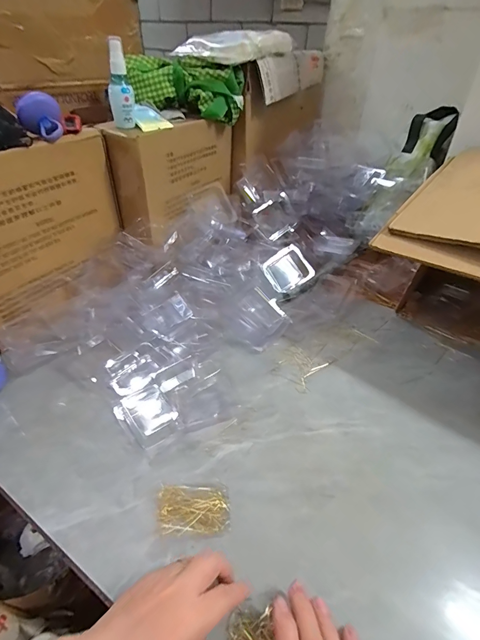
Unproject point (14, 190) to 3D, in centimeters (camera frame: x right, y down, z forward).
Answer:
(-31.4, -18.0, 49.9)

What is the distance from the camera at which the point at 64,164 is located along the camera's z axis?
0.550 metres

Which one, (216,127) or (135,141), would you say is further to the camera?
(216,127)

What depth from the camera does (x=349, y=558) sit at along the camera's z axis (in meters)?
0.353

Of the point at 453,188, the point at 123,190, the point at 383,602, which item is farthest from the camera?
the point at 123,190

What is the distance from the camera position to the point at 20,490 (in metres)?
0.398

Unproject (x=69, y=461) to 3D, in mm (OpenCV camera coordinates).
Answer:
(-203, 168, 427)

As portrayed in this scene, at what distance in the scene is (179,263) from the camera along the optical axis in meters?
0.643

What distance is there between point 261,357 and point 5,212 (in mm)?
422

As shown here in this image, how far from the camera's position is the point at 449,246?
475 millimetres

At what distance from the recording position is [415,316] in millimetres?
676

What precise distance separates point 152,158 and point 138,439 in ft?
1.488

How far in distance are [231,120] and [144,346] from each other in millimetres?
485

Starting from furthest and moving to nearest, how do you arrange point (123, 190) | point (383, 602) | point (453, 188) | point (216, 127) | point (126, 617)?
point (216, 127), point (123, 190), point (453, 188), point (383, 602), point (126, 617)

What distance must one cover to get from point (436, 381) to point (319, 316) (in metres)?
0.216

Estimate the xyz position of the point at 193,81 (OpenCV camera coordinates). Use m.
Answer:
(-0.087, -0.444, 0.669)

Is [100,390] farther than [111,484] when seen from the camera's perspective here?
Yes

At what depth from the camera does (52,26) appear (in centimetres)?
65.2

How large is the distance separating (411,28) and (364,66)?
0.115 meters

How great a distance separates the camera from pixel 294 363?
1.854ft

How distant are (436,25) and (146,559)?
109.8 centimetres

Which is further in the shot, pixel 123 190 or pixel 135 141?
pixel 123 190

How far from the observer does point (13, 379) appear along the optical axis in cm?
52.1
